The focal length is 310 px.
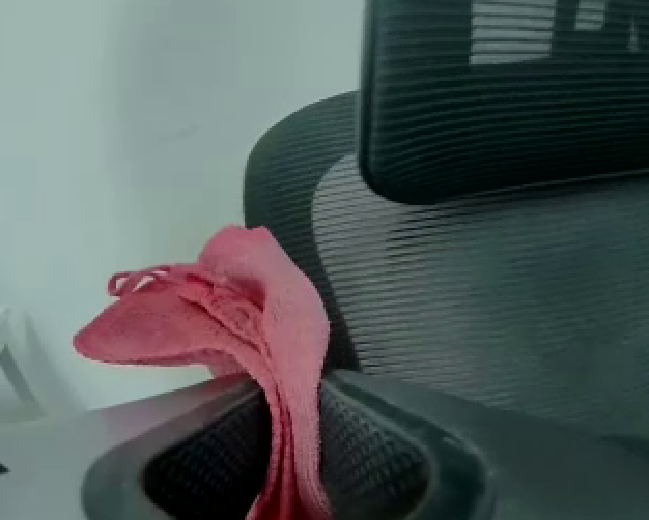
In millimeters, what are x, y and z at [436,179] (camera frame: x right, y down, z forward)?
(48, -33, 126)

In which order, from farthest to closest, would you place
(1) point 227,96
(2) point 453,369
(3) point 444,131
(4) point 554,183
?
(1) point 227,96
(2) point 453,369
(4) point 554,183
(3) point 444,131

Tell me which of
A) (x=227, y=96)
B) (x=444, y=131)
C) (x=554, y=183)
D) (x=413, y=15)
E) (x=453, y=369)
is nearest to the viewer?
(x=413, y=15)

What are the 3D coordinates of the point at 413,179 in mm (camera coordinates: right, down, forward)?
(37, -33, 123)

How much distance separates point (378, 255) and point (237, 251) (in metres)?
0.110

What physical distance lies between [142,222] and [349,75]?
31.1 cm

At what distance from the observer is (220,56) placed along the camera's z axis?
259mm

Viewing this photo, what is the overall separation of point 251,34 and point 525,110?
25.4cm

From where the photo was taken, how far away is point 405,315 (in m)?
0.192

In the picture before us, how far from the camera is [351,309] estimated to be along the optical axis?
200mm

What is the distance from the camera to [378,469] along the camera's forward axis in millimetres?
79

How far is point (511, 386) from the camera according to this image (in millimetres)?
181

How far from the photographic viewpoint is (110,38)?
0.279m

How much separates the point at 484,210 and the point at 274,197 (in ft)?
0.410

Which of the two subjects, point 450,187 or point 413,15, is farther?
point 450,187

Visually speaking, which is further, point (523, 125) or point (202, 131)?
point (202, 131)

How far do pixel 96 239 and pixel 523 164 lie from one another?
520 mm

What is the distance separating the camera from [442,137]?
0.361ft

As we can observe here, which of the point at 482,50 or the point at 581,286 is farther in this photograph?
the point at 581,286

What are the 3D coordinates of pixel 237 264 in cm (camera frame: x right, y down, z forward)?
(-2.8, 0.2, 9.9)

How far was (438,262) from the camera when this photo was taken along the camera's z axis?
0.180 m

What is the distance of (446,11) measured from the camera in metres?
0.081

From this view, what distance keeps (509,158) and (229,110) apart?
0.845ft
